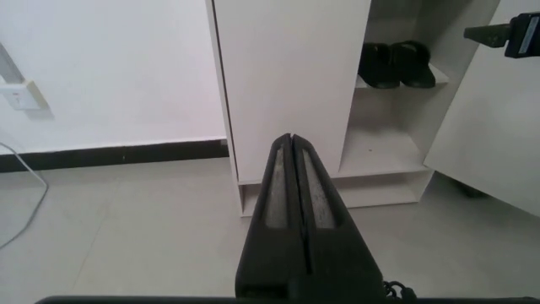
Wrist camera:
> Which one's nearer, the slipper at (411,56) or the wall socket?
slipper
> Find the true width of the slipper at (411,56). (in meters) Leave out the unit.
0.068
> how far is the wall socket at (23,95) from the slipper at (411,56) in real life
(in meters) Leave out the unit.
0.835
